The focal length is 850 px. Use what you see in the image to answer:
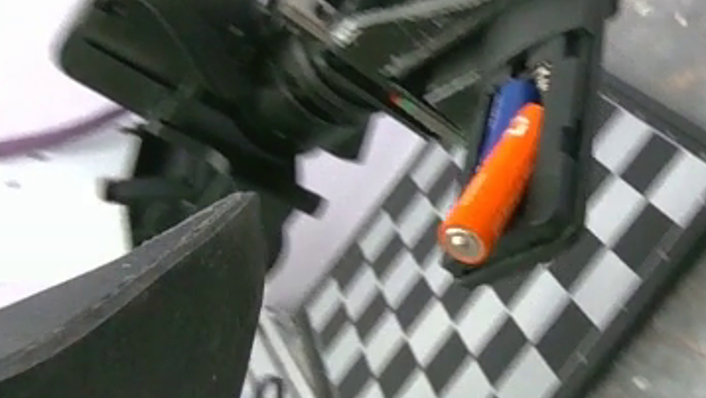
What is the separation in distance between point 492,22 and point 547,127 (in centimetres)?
4.2

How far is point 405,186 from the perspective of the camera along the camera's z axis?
70.8 centimetres

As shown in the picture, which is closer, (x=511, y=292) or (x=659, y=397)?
(x=659, y=397)

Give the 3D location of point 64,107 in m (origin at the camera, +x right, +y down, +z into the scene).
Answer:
(-0.231, -0.078, 0.752)

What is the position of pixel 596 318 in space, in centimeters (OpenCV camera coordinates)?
(13.3, 6.6, 45.7)

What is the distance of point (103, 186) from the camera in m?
0.368

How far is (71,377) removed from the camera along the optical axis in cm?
9.3

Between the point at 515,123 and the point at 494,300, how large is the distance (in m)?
0.335

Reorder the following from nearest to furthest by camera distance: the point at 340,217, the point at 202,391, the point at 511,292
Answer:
1. the point at 202,391
2. the point at 511,292
3. the point at 340,217

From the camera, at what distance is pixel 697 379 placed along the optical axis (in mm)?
409

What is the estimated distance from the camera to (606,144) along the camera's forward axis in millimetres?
519

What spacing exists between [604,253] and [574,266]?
2.2 centimetres

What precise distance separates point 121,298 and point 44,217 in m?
0.287

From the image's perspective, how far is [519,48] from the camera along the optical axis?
22.5cm

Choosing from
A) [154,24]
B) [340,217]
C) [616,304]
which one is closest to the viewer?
[154,24]

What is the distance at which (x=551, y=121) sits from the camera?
209 mm

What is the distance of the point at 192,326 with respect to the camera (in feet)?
0.402

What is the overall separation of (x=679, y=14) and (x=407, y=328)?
0.288 metres

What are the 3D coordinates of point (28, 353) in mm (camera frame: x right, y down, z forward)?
(-30, 14, 89)

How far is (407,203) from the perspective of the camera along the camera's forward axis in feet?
2.259

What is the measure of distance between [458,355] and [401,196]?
193 millimetres

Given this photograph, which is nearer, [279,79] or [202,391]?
[202,391]
